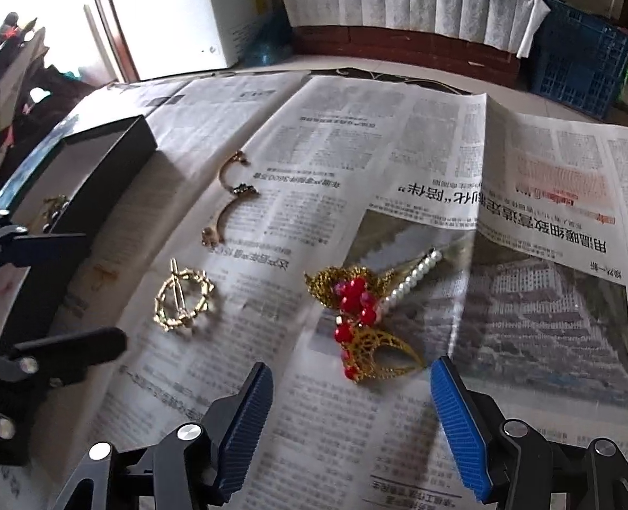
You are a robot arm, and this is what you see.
How much more remote from the camera is the blue crate near (581, 63) than the pearl stick near (364, 318)? (Unit: inches)
=> Around 28.6 inches.
What depth does the camera see the brooch near (184, 299) at? (Unit: inches)
=> Around 7.1 inches.
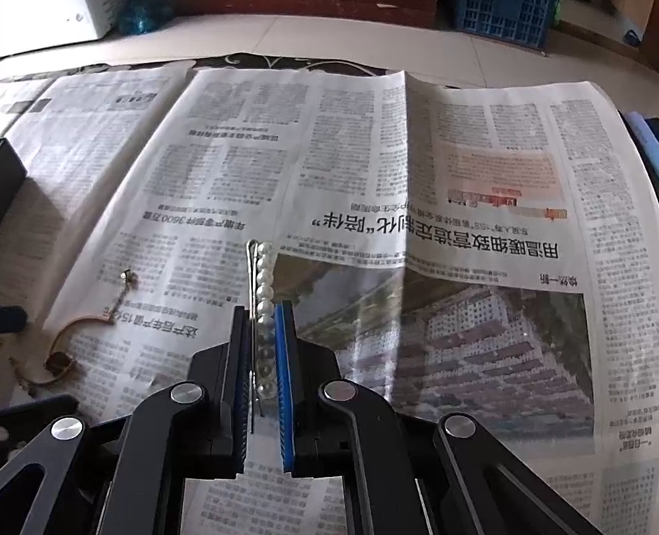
How much more remote from the camera is the surface at (227, 200) than the pearl clip near (263, 292)? (Unit: inches)
=> Around 3.5 inches.
What depth does the camera see the newspaper near (454, 159) at? (Unit: inches)
=> Around 10.0 inches.
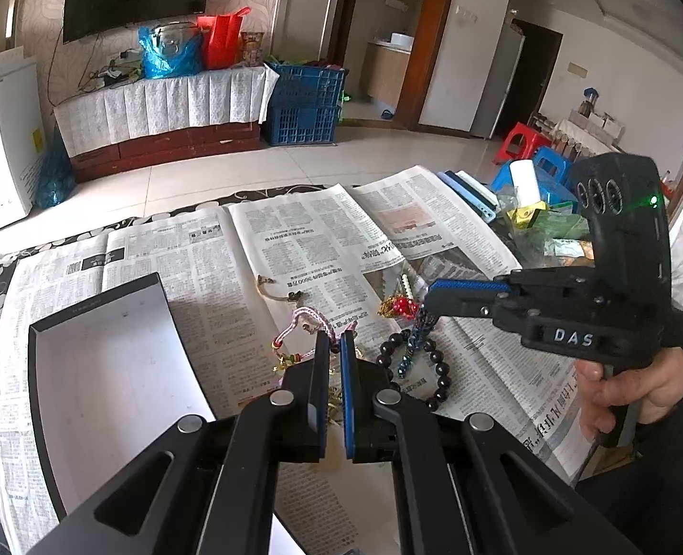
How much more remote from the camera is the surface at (106, 146) than the black box near (98, 387)? (Unit: inches)
=> Around 34.1 inches.
What depth does the camera see the surface at (178, 390) at? (Unit: inches)
=> Around 8.4 inches.
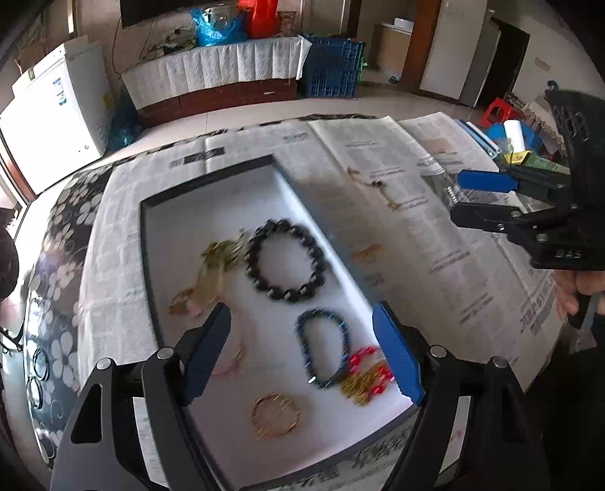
How much more remote from the camera is the covered bench near (212, 76) than the surface at (455, 129)? (Unit: inches)
=> Around 27.2 inches.
What depth does the camera see the blue crate near (333, 68) at? (Unit: inches)
=> Around 51.2 inches.
